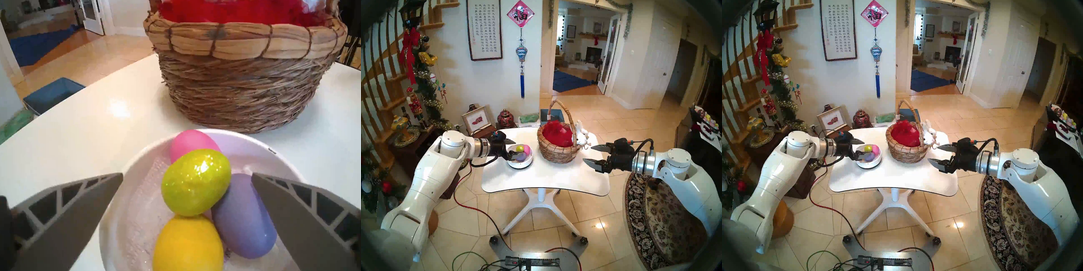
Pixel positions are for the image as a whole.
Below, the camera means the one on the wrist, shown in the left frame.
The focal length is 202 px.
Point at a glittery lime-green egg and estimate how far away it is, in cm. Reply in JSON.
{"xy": [196, 181], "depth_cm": 10.8}
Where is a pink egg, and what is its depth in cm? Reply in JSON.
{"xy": [190, 142], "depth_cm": 14.9}
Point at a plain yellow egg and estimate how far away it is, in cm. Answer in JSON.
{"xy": [187, 258], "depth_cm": 9.6}
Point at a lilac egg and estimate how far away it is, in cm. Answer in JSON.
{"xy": [243, 219], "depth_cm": 11.2}
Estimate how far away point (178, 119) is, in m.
0.270
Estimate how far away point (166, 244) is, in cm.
10.6
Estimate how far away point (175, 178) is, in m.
0.112
